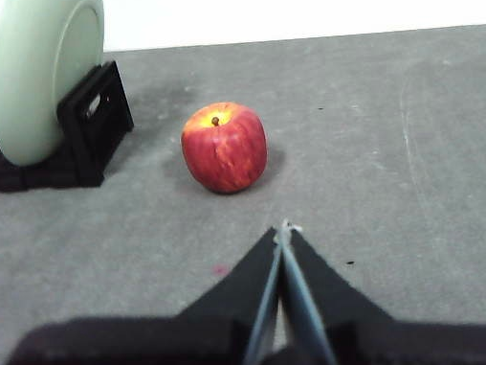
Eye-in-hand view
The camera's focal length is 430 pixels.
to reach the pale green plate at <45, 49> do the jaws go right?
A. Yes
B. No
B

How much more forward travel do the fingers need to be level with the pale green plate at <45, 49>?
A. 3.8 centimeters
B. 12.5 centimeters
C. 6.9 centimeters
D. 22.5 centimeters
D

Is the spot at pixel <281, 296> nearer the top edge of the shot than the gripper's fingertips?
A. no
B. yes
A

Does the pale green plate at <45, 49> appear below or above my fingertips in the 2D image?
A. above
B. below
A

